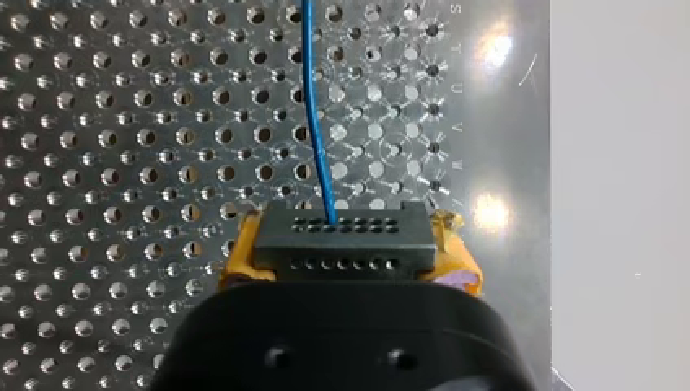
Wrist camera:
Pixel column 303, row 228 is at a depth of 11.8 cm.
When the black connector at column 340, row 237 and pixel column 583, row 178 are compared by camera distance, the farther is pixel column 583, row 178.
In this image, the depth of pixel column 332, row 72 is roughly 25.6 cm.
